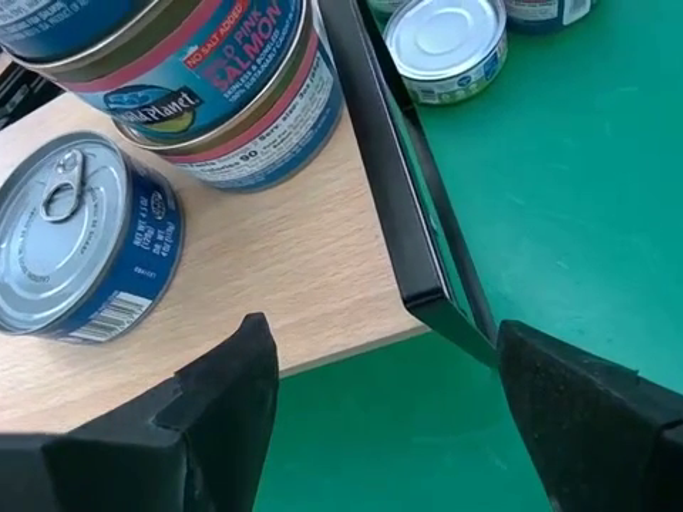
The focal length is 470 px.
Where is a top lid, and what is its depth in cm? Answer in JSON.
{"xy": [51, 225], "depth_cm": 18.5}
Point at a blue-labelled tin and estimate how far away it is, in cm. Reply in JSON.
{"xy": [46, 29], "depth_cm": 10.5}
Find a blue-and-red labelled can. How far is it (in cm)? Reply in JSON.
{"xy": [245, 157], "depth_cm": 16.1}
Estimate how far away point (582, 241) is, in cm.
27.7
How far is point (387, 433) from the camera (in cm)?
28.4
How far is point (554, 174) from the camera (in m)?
0.297
